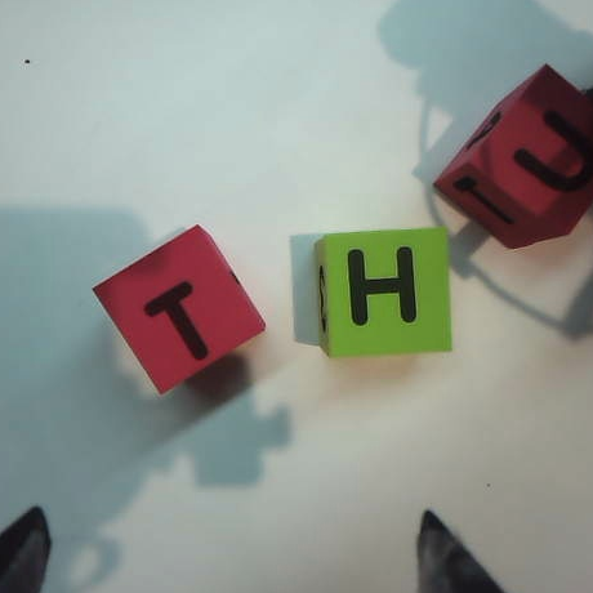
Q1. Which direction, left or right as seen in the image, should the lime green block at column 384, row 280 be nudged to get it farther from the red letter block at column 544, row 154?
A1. left

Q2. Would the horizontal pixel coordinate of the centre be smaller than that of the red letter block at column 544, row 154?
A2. yes

